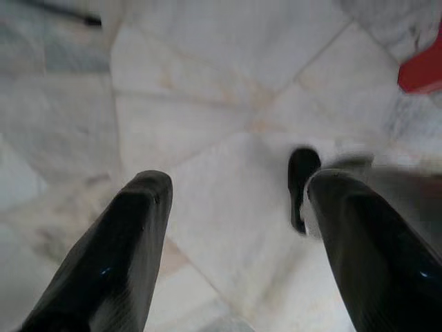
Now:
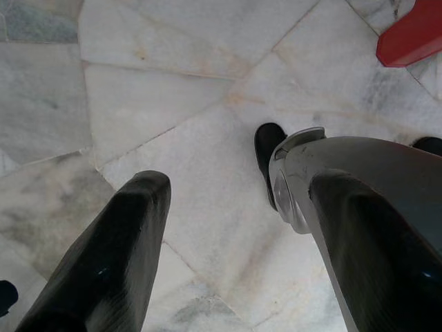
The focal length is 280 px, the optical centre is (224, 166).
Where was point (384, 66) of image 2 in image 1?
[405, 93]
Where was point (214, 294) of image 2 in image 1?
[236, 314]
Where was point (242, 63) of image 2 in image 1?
[265, 91]
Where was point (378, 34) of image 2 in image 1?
[399, 63]
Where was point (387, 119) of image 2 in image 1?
[409, 145]
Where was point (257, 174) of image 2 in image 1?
[281, 198]
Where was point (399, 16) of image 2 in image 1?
[419, 47]
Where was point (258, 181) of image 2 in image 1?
[281, 204]
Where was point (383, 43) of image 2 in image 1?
[404, 72]
